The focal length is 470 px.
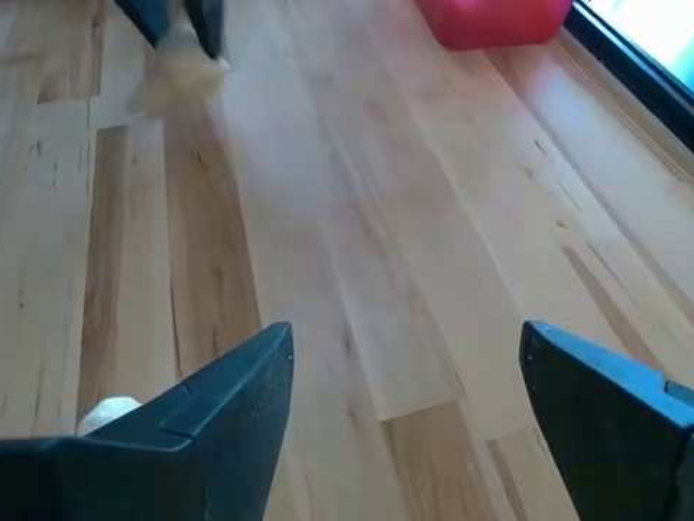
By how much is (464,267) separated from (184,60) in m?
0.289

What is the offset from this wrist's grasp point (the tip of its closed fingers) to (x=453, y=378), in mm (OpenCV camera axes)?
(35, 39, 118)

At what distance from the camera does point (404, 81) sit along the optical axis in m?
0.373

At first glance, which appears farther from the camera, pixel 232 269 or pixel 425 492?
pixel 232 269

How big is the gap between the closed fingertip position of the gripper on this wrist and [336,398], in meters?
0.124

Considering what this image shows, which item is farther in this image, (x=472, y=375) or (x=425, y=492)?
(x=472, y=375)

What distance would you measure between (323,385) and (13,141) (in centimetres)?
27.8

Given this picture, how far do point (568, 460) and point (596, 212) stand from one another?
24.9 centimetres

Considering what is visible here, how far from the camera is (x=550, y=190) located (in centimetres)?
30.2

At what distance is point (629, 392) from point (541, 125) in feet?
1.042

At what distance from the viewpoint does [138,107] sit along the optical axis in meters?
0.352

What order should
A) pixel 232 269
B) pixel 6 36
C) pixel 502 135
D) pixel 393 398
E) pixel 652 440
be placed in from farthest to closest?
pixel 6 36, pixel 502 135, pixel 232 269, pixel 393 398, pixel 652 440

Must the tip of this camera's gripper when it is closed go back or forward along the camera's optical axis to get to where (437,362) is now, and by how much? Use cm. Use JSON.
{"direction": "forward", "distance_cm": 12.3}

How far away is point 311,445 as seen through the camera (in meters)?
0.209

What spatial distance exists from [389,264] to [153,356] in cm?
13.1

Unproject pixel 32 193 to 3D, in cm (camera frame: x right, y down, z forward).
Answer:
(-19.5, -4.2, 30.0)

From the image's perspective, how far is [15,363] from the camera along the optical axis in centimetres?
23.3

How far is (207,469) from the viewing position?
0.061 meters

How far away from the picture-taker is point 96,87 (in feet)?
1.204

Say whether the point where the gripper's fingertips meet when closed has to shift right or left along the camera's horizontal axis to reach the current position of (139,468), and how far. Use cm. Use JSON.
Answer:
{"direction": "left", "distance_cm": 3.7}

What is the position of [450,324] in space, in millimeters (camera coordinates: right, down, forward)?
(54, 34, 244)

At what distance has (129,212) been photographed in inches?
11.48

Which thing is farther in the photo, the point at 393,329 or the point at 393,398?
the point at 393,329

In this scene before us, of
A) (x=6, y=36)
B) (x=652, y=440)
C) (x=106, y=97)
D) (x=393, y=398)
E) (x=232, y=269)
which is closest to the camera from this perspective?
(x=652, y=440)

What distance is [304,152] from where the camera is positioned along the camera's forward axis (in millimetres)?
324

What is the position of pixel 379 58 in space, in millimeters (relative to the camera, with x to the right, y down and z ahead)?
(28, -169, 393)

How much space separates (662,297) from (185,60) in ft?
1.263
